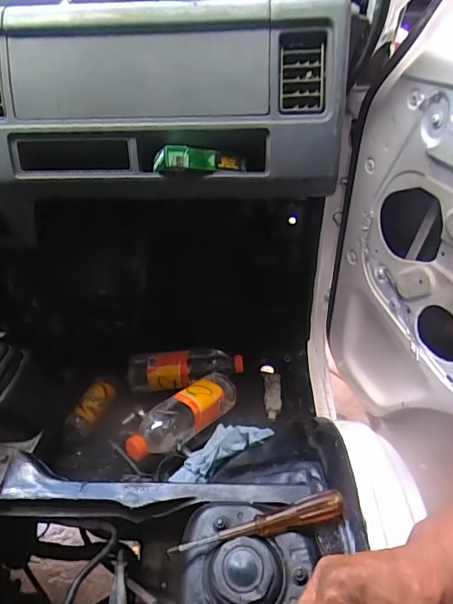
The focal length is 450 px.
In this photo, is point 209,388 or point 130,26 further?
point 209,388

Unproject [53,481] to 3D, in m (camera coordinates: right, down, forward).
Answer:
(-0.228, 0.237, 0.587)

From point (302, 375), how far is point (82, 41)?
2.449 feet

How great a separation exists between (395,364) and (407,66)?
47.4 centimetres

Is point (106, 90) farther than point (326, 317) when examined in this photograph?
No

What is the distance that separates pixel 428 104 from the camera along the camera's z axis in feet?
1.89

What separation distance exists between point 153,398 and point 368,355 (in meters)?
0.46

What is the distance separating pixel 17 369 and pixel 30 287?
0.20 m

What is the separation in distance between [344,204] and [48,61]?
1.792 ft

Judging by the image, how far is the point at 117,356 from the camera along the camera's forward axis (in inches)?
38.15

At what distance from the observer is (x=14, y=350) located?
773 millimetres

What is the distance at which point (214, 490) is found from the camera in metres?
0.57

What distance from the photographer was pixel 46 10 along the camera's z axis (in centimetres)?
50.0

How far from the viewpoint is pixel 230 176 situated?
1.762 ft

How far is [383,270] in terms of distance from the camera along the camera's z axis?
755 millimetres

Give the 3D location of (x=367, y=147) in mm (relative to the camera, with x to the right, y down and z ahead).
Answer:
(223, -243, 704)

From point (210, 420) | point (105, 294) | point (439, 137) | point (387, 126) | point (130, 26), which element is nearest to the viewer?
point (130, 26)

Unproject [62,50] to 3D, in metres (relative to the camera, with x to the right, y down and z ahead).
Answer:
(-0.190, -0.289, 0.514)

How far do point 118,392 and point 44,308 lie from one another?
0.757ft

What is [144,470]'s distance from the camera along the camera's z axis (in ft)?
2.64

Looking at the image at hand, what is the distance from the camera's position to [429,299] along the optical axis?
26.55 inches

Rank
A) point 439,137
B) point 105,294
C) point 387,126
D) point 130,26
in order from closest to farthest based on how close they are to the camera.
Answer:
point 130,26, point 439,137, point 387,126, point 105,294

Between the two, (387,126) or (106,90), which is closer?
(106,90)
